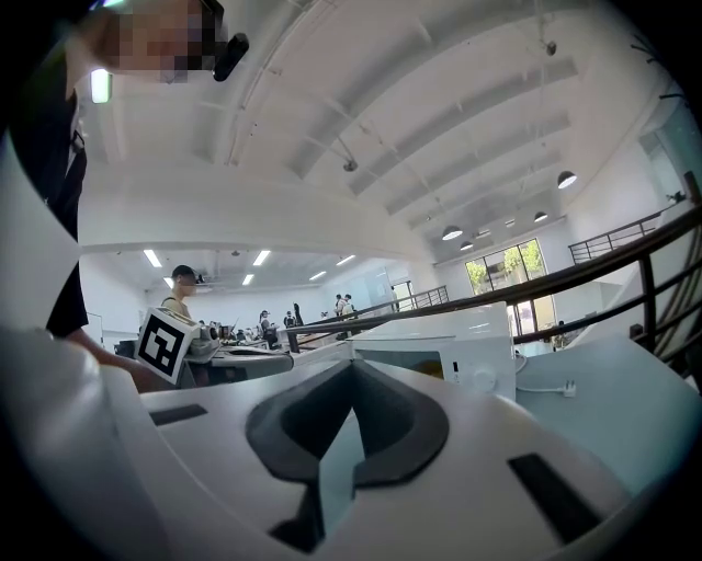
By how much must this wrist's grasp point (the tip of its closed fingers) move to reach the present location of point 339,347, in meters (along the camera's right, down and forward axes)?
(-0.038, 0.166, 0.382)

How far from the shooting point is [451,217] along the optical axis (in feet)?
15.979

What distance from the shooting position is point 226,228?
1.799 m

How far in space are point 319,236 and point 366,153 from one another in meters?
1.817

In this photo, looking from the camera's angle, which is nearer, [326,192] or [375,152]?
[375,152]

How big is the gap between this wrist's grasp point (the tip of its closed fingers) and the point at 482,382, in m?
0.271

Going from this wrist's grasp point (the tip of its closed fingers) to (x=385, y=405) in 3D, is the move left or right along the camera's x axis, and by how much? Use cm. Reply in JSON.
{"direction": "right", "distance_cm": 2.3}

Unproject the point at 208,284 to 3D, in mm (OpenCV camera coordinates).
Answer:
(-4512, 217, 4180)

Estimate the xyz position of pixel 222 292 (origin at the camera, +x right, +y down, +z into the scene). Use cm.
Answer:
(-418.7, 46.6, 443.5)

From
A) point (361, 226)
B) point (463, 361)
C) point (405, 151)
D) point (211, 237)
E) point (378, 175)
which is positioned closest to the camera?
point (463, 361)

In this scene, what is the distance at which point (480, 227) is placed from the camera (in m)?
4.553

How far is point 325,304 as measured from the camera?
5527 mm

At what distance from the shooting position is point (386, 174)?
3193mm

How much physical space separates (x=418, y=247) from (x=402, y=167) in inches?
116.16

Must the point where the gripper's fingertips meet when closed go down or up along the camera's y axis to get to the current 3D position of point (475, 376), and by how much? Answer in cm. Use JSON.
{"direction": "down", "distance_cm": 11.4}

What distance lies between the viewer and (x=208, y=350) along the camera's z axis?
160mm

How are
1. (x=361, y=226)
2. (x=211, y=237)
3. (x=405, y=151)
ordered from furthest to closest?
(x=361, y=226)
(x=405, y=151)
(x=211, y=237)

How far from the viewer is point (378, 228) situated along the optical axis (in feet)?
13.615

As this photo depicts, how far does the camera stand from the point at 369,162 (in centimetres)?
293.0

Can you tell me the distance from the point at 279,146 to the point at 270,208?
3.316ft

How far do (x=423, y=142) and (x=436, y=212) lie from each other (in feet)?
8.393

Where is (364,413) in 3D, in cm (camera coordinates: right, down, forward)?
(0.7, 8.6, 8.7)

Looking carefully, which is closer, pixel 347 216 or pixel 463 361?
pixel 463 361

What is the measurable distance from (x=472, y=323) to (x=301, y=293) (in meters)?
5.656

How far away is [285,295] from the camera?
557.7 centimetres

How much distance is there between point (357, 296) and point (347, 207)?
2.954 m

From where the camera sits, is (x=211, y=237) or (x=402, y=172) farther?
(x=402, y=172)
